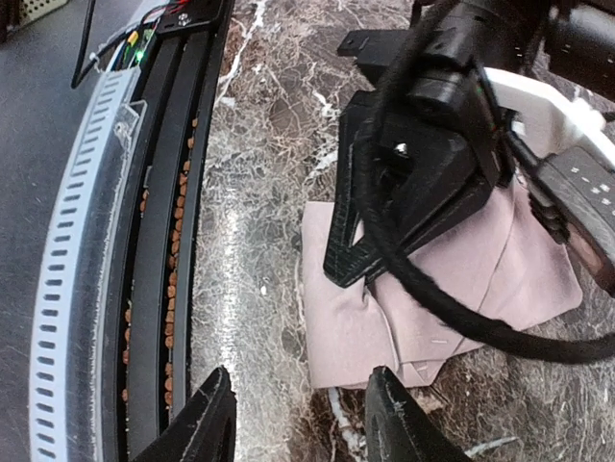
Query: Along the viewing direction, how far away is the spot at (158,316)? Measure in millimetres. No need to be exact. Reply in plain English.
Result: Looks like 174 mm.
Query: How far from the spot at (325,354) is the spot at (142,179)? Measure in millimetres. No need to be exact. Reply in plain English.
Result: It's about 169 mm.
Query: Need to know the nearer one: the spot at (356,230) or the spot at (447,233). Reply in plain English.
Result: It looks like the spot at (356,230) is nearer.
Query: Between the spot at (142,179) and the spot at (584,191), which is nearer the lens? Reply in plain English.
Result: Closer: the spot at (584,191)
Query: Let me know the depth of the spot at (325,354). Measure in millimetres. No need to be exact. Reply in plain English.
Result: The depth is 136 mm.
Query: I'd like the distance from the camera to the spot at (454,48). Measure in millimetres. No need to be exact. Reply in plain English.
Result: It's about 90 mm away.
